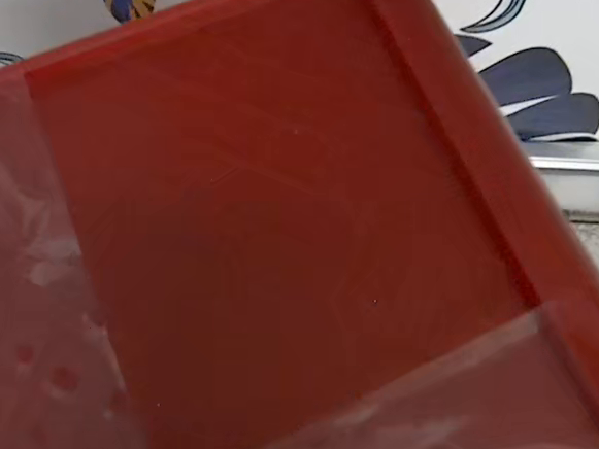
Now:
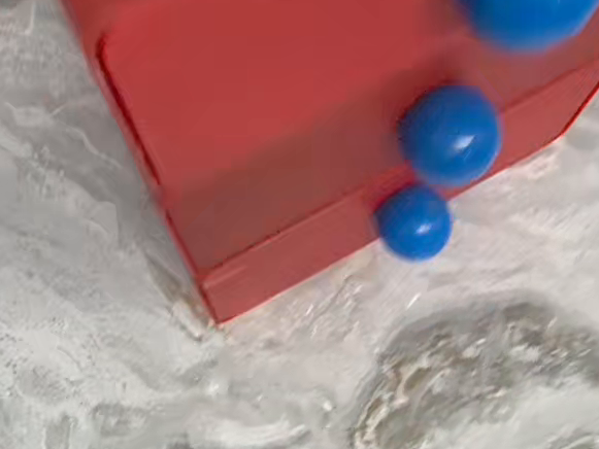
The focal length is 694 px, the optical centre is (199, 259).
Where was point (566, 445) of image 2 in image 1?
out of view
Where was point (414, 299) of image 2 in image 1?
out of view
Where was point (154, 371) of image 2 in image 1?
out of view
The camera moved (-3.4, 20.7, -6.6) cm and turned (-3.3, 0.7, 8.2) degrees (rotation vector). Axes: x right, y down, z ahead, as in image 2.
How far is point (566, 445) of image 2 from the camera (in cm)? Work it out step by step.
Same point in image 1: out of view, so can't triangulate
Depth: about 29.9 cm
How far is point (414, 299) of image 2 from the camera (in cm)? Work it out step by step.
Same point in image 1: out of view, so can't triangulate
Depth: about 32.7 cm
